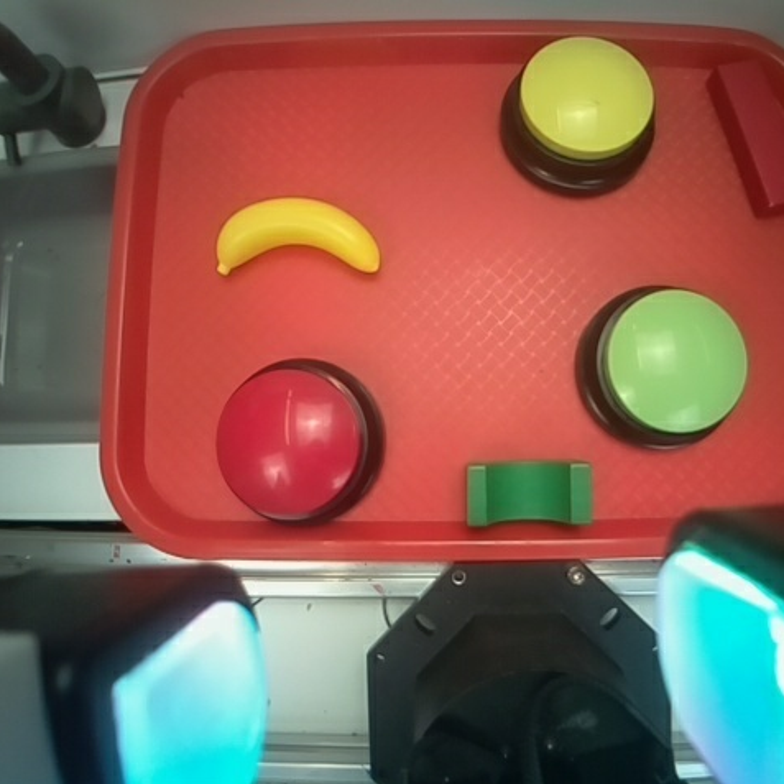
In an unmirrored copy of the camera image, which side of the green button at [674, 362] would the small green block at [528, 495] appear on: right or left?
left

To approach the small green block at [528, 495] from the side away from the red button at [290, 439], do I come in from the left or right, in the camera view?
right

Starting at the green button at [674, 362] in the picture, which horizontal direction leads away from the yellow banana at [296, 235], right or left?
right

If the camera were level and pointing due south, would the red block at [756, 137] be toward the east or west?
west

To narrow the gap between the yellow banana at [296, 235] and the red block at [756, 137] by nudging only the red block at [756, 137], which side of the red block at [756, 137] do you touch, left or right, in the camera's view?
right

For someone standing across from the camera and looking straight back at it, is the red button at [290, 439] to the right or left of the yellow button at [585, 96]?
right

